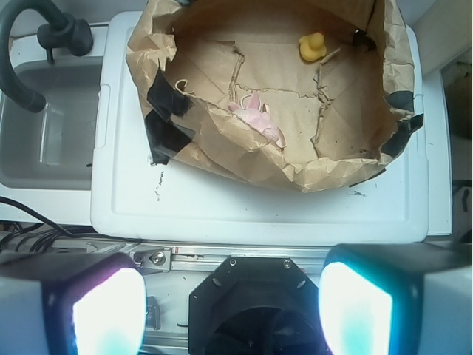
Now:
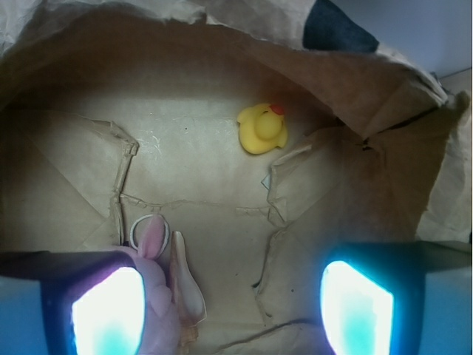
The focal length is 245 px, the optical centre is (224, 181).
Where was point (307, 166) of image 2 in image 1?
[339, 69]
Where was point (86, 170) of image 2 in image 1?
[216, 70]
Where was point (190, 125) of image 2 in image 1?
[272, 48]
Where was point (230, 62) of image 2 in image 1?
[295, 13]
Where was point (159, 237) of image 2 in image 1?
[256, 104]
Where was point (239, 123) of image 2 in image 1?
[299, 44]
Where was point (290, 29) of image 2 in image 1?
out of view
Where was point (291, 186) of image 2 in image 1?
[330, 79]
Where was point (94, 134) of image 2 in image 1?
[221, 51]
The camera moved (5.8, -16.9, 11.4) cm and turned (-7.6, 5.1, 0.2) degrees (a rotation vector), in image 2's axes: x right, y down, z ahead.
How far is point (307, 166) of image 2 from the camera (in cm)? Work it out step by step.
In image 1: (339, 69)
Lens distortion: small
Without the rotation = (339, 69) rotated by (7.6, -5.1, -0.2) degrees = (320, 32)
Parallax in y = 32 - 166 = -134 px
Pixels from centre = 32 - 181 = -149 px
Depth = (focal length * move down - pixels from centre * move ahead) / parallax = (245 * (-16.9) - (-149) * 11.4) / (-134) = (-4140.5 - (-1698.6)) / (-134) = -2441.9 / (-134) = 18.2 cm
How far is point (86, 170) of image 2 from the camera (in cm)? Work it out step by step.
In image 1: (216, 70)
Lens distortion: small
Without the rotation = (216, 70) rotated by (7.6, -5.1, -0.2) degrees = (192, 27)
Parallax in y = 27 - 170 = -143 px
Pixels from centre = 27 - 181 = -154 px
Depth = (focal length * move down - pixels from centre * move ahead) / parallax = (245 * (-16.9) - (-154) * 11.4) / (-143) = (-4140.5 - (-1755.6)) / (-143) = -2384.9 / (-143) = 16.7 cm
